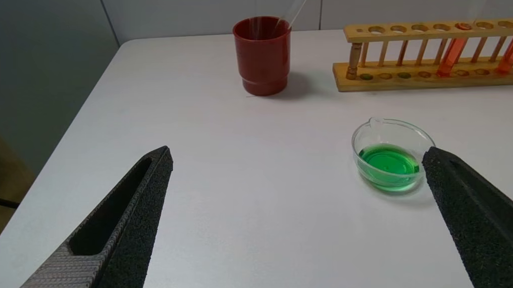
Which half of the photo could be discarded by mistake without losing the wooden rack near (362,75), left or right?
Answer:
left
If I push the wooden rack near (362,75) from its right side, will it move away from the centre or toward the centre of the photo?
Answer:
toward the centre
